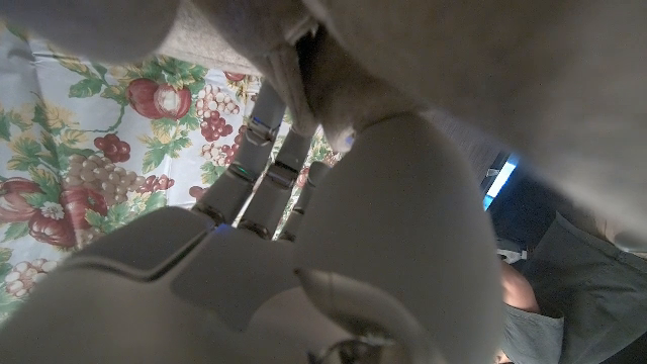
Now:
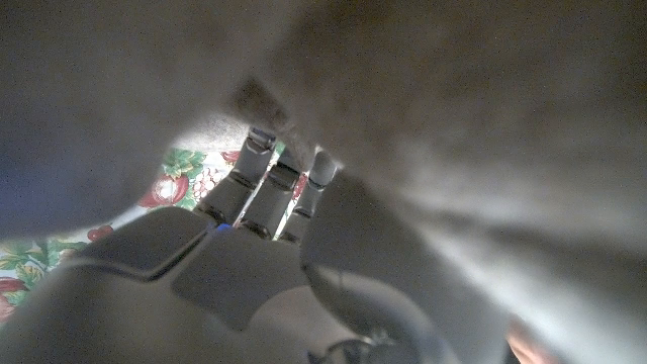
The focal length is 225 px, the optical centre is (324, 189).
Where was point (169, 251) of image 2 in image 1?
on the gripper
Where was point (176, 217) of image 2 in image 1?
on the gripper
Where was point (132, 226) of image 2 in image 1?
on the gripper
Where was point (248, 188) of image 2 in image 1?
on the gripper
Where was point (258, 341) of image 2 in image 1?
moved
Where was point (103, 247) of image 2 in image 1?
on the gripper
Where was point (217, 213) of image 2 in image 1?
on the gripper
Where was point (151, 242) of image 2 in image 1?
on the gripper
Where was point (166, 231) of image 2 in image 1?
on the gripper
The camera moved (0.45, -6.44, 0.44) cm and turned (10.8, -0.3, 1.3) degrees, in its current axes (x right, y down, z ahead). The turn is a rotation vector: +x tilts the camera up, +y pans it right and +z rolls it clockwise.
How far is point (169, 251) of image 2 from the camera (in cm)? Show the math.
In image 1: it moves with the camera, so can't triangulate
Depth by eye ≈ 6.0 cm
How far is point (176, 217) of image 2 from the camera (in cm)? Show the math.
In image 1: it moves with the camera, so can't triangulate
Depth by eye ≈ 6.9 cm
